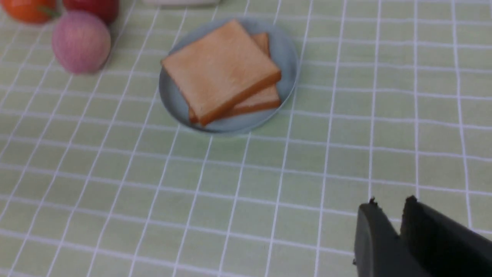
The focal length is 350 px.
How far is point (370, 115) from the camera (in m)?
0.417
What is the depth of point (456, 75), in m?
0.419
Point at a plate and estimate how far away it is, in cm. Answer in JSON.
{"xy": [240, 124], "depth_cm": 44.1}
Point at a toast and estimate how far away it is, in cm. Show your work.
Pixel: (221, 69)
Edges: (181, 93), (259, 46)
Apparent size = sqrt((259 - 181)^2 + (93 - 46)^2) = 91 px
Actual size ≈ 11.7 cm
Depth = focal length * actual size / apparent size = 350 * 11.7 / 91 = 45.0 cm
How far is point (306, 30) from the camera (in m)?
0.499
